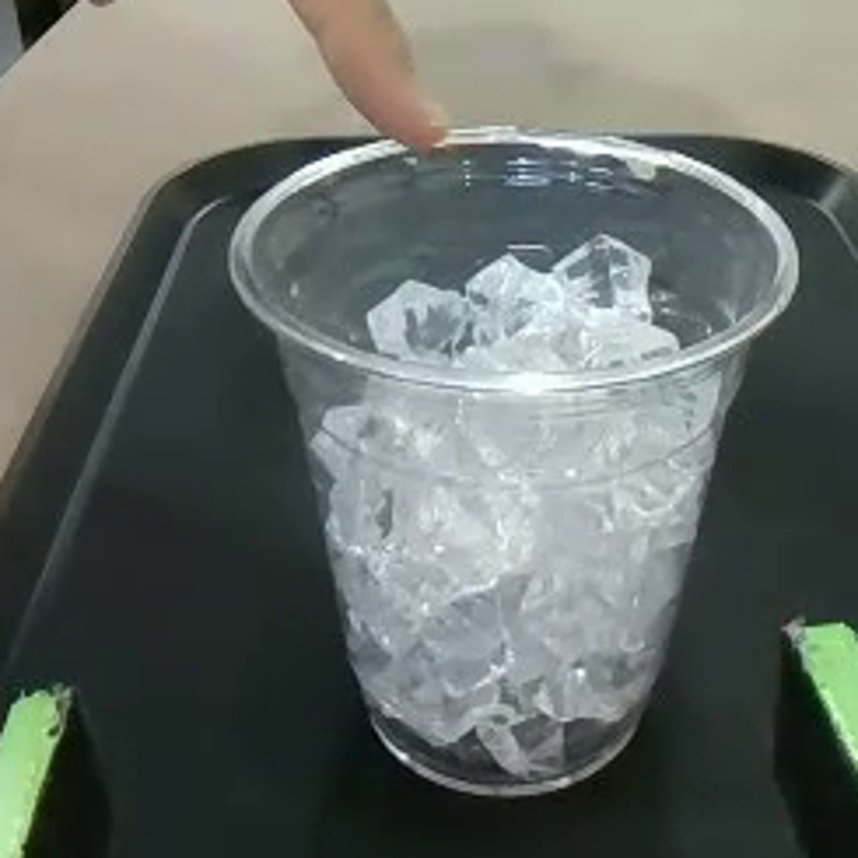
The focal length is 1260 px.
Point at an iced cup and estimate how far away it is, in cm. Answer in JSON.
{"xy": [513, 316], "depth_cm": 23.3}
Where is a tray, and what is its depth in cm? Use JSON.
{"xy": [148, 569], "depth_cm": 29.6}
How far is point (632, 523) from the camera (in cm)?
20.1
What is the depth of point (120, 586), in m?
0.29
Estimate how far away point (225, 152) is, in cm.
47.8
